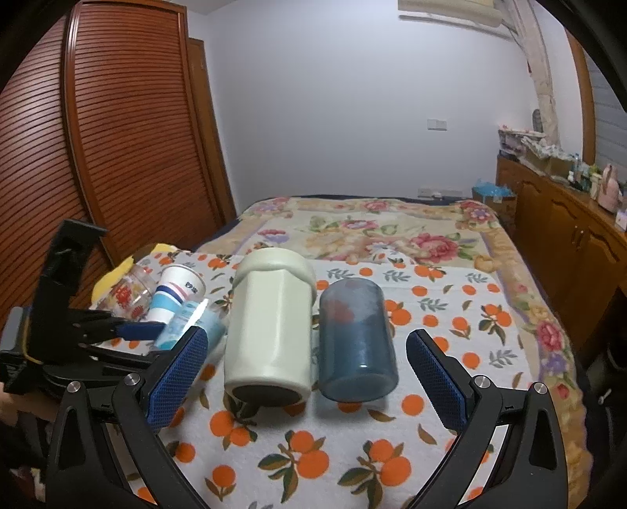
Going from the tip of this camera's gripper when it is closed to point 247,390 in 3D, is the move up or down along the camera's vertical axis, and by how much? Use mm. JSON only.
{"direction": "down", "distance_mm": 60}

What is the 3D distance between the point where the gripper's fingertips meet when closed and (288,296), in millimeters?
74

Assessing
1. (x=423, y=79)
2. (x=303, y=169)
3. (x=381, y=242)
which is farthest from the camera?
(x=303, y=169)

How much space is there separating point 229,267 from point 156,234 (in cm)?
76.4

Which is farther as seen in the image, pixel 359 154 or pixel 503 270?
pixel 359 154

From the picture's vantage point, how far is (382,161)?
6.134 feet

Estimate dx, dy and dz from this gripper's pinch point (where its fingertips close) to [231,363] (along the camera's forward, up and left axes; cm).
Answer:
(3.3, -4.1, 5.8)

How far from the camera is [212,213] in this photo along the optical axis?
1302 millimetres

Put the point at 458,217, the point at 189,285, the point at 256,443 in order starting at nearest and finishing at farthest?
the point at 256,443 < the point at 189,285 < the point at 458,217

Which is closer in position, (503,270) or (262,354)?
(262,354)

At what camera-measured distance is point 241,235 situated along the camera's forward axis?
103.4 centimetres

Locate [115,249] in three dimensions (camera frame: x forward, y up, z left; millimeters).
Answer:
(702, 39, 731)

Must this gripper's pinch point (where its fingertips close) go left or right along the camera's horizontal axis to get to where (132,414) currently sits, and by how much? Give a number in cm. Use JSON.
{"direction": "left", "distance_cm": 5.3}

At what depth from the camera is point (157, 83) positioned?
2.413ft

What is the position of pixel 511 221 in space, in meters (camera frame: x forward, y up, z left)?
(1.267, 0.280, -1.488)

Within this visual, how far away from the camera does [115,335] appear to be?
16.4 centimetres

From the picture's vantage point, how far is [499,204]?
1276 millimetres

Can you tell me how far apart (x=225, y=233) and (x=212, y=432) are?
1.021 metres

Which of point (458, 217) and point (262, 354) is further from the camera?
point (458, 217)

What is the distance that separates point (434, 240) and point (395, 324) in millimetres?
776

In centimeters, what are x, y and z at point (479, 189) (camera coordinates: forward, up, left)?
(142.2, 52.6, -129.5)

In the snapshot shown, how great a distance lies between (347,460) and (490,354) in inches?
6.99

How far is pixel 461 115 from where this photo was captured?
4.663 feet

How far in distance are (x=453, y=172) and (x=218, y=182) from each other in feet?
6.138

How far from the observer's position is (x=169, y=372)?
71 millimetres

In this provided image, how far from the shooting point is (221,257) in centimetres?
41.8

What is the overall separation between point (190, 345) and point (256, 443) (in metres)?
0.134
